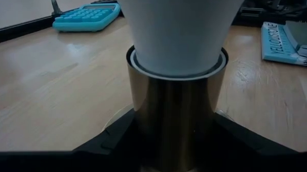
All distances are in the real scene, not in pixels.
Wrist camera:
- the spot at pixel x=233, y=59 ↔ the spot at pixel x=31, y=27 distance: 0.392 meters
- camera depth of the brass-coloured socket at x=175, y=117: 0.067 meters
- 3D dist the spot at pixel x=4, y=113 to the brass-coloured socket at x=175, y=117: 0.170 meters
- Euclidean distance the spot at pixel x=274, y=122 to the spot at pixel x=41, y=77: 0.246 meters
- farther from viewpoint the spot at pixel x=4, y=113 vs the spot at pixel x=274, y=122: the spot at pixel x=4, y=113
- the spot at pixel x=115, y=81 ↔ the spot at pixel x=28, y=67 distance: 0.135 meters
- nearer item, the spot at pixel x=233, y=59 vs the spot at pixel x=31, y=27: the spot at pixel x=233, y=59
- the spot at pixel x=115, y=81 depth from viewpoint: 0.186 meters
